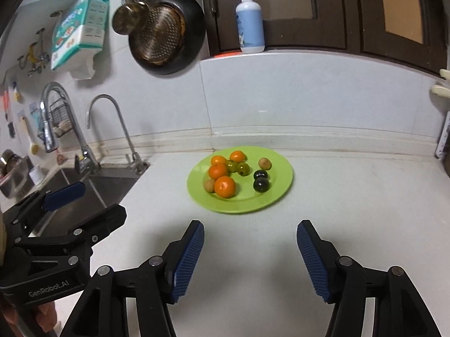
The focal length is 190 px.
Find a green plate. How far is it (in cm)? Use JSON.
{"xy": [246, 200], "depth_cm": 33.9}
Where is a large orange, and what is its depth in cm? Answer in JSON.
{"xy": [224, 184], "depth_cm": 34.0}
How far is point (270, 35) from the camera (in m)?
0.388
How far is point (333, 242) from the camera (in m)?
0.258
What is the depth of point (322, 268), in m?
0.072
